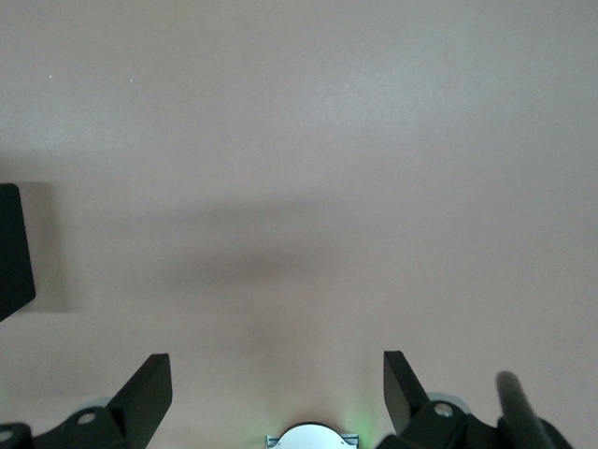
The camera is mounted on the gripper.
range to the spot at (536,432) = 9.1 centimetres
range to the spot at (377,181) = 60.9 centimetres
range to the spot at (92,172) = 63.3 centimetres
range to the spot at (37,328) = 70.9 centimetres
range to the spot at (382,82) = 57.5 centimetres
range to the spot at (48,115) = 61.6 centimetres
